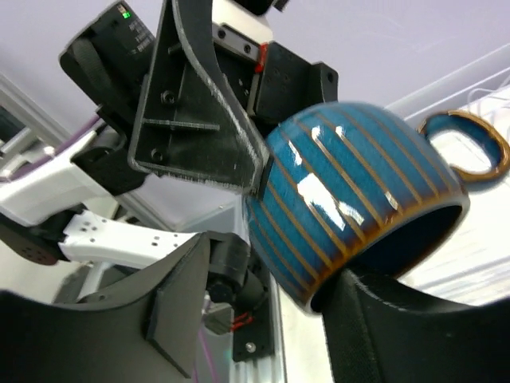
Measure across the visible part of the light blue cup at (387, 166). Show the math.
Physical span ≈ 9.4 cm
Edge pixels: (260, 255), (465, 112)
Span in pixels = √((465 − 260)² + (255 − 112)²) = 250 px
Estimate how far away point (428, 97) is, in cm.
60.2
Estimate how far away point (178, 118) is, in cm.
16.0
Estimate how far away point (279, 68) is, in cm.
21.7
